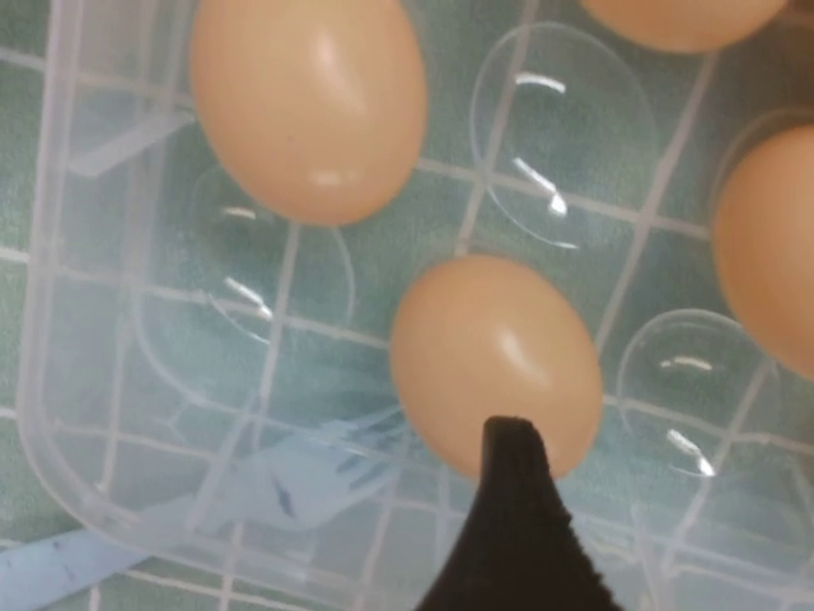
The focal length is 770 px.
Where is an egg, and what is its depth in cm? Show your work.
Position in the image: (309, 88)
Edge pixels: (197, 112), (426, 112)
Apparent span = 426 - 197 = 229 px
Real span ≈ 4.1 cm
Depth = focal length * real span / apparent span = 770 * 4.1 / 229 = 13.8 cm
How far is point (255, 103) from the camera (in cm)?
13.3
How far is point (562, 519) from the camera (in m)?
0.083
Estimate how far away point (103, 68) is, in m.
0.132
